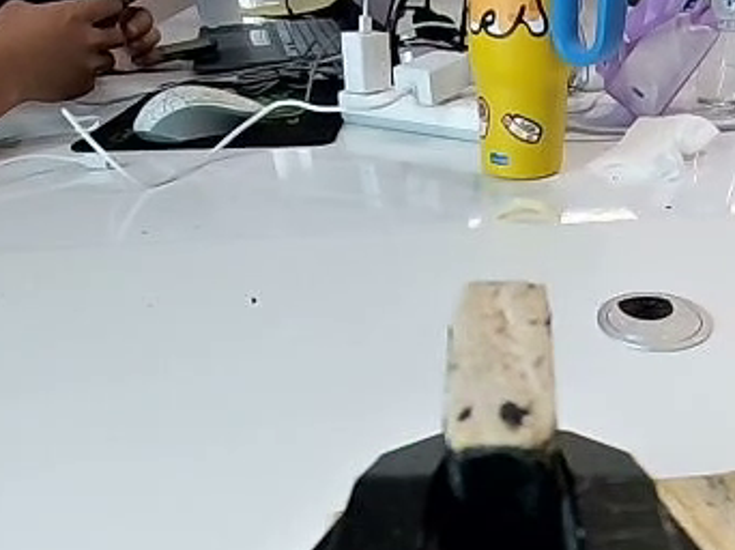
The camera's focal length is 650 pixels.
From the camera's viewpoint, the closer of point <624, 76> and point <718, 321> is point <718, 321>.
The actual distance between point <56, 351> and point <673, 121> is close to 515 millimeters.
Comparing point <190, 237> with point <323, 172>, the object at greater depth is point <323, 172>.
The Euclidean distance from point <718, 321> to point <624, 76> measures 388 millimeters.
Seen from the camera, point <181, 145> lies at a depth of 691 millimeters.
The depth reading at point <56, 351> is 360 millimeters.
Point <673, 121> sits 584 millimeters from the camera.
